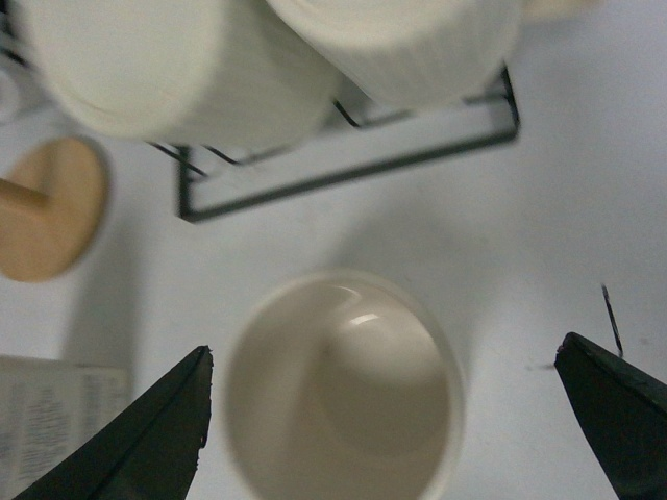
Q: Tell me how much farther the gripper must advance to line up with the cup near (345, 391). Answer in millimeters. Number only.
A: 86
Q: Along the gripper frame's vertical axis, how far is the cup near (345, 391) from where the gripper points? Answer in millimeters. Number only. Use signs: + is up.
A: -111
